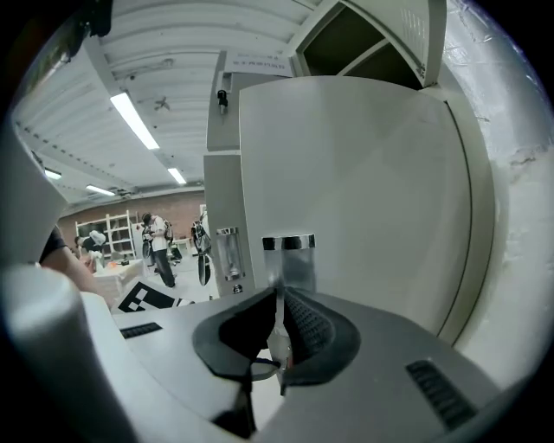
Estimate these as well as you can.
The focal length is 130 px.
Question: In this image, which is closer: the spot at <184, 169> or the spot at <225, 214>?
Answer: the spot at <225, 214>

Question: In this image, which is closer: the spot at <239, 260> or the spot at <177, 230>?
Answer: the spot at <239, 260>

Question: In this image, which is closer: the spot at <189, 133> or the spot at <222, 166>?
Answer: the spot at <222, 166>

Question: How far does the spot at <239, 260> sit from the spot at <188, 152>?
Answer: 12.1 feet

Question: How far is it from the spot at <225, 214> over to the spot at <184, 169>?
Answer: 14.1 feet

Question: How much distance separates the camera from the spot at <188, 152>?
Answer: 8.6 feet

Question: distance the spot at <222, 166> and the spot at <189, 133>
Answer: 10.1 feet

